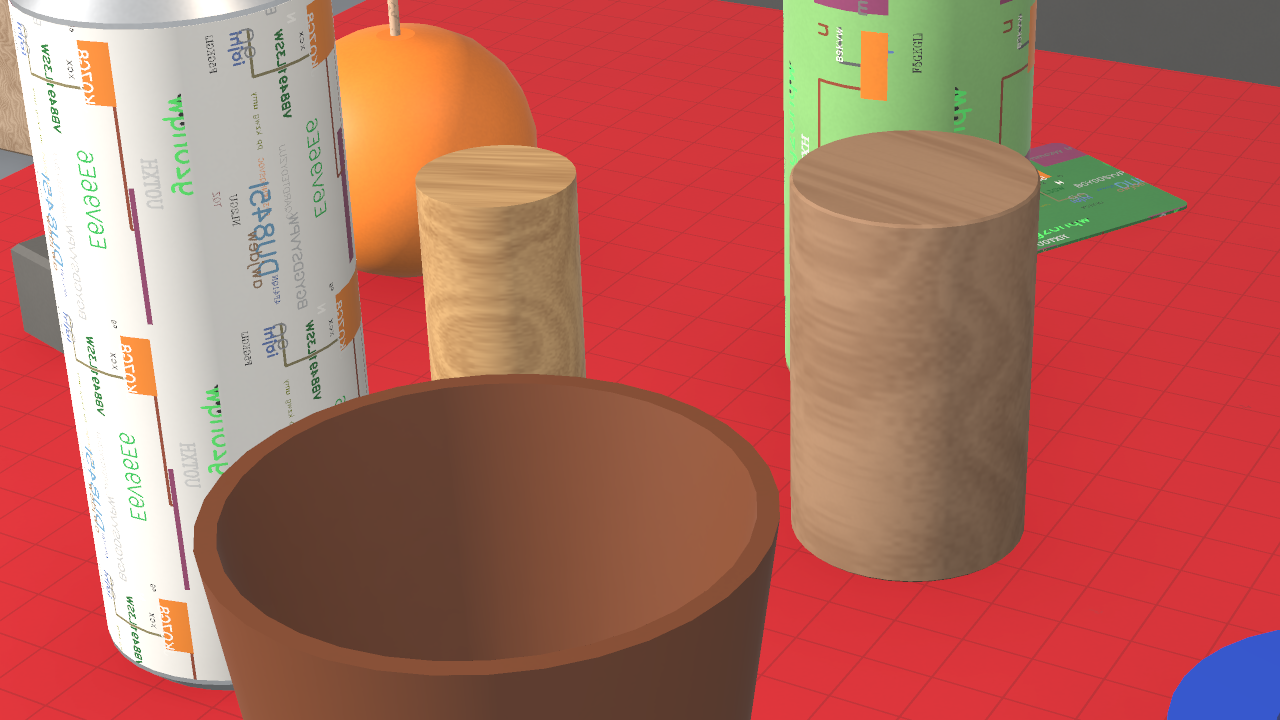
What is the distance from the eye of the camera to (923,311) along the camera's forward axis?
1.433ft

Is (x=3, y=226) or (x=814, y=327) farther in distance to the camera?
(x=3, y=226)

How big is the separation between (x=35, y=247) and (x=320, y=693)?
0.296 metres

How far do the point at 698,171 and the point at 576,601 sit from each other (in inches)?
12.10

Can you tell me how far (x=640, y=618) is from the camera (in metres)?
0.354

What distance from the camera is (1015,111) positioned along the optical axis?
1.627 ft

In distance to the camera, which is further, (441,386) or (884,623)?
(884,623)

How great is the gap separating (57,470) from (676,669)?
0.256 m

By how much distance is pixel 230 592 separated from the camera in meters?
0.301

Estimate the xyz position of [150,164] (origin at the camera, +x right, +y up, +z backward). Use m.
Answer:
(-0.079, 0.032, -0.387)

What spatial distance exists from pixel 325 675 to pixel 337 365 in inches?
5.40

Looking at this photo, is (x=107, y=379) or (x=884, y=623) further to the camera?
(x=884, y=623)

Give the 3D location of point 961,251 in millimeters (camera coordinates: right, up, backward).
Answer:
(58, 20, -432)

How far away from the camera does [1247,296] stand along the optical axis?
572 mm

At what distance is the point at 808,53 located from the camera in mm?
492

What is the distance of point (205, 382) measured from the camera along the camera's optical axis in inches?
15.95

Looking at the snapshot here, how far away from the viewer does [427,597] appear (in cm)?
35.8
